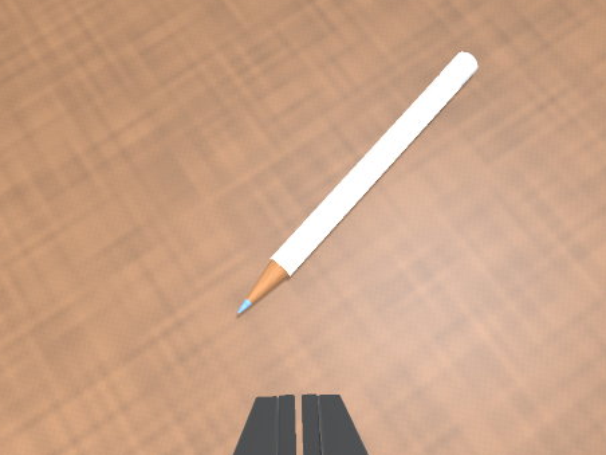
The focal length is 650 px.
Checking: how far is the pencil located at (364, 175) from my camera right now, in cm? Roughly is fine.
21 cm

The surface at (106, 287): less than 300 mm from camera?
yes

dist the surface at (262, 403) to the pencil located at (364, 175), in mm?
122 mm

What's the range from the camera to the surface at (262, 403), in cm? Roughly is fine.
10 cm

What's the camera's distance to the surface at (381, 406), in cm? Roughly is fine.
19 cm

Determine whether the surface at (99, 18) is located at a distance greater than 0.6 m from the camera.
no

